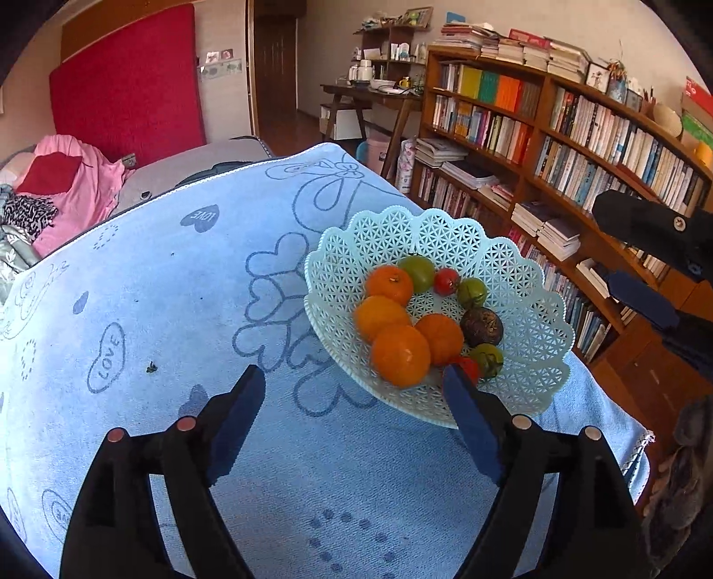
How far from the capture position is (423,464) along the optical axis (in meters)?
0.151

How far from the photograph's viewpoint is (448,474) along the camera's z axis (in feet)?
0.475

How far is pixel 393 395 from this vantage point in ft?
0.458

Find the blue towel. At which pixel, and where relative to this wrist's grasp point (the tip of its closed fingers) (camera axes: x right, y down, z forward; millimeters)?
(178, 290), offset (-185, -39, 117)

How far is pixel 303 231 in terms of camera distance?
1.022ft

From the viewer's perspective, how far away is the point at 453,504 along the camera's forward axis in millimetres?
130

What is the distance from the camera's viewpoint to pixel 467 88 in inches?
44.23

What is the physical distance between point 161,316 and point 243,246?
0.401ft

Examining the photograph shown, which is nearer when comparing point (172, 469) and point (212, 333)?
point (172, 469)

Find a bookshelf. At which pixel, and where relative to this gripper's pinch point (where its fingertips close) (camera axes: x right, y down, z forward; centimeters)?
(557, 134), offset (85.3, -70.4, 63.0)

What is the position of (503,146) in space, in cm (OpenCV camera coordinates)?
(76.4, -75.6, 110.4)

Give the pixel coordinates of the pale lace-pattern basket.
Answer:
(526, 276)

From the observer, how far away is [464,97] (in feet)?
3.708

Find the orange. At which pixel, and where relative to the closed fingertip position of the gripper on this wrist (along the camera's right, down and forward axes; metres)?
(400, 355), offset (0.028, 0.002, 0.028)

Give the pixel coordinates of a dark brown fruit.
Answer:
[481, 326]

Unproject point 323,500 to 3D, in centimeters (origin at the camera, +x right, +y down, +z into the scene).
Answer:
(-1.9, 13.2, 13.8)

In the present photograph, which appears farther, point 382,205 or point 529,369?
point 382,205

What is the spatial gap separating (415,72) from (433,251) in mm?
2169

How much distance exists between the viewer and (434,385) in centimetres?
18.0

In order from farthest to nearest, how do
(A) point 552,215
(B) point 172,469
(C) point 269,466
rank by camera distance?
(A) point 552,215
(C) point 269,466
(B) point 172,469

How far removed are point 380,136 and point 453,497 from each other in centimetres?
253.1

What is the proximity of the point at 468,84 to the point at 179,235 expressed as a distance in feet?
5.290

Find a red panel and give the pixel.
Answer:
[129,85]
